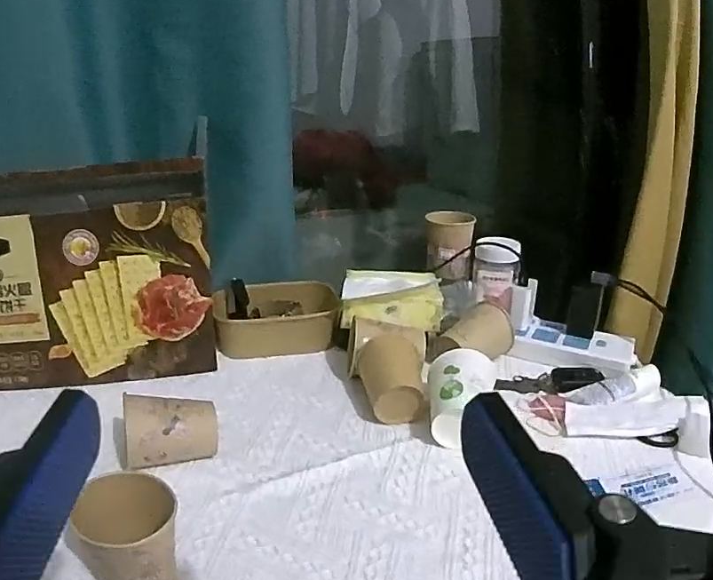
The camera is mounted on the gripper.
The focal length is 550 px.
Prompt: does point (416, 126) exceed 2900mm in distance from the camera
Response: No.

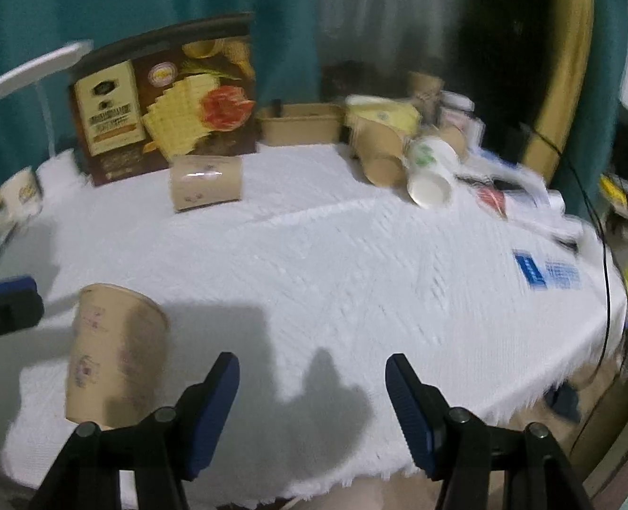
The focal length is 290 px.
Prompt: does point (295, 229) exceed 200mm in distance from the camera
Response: Yes.

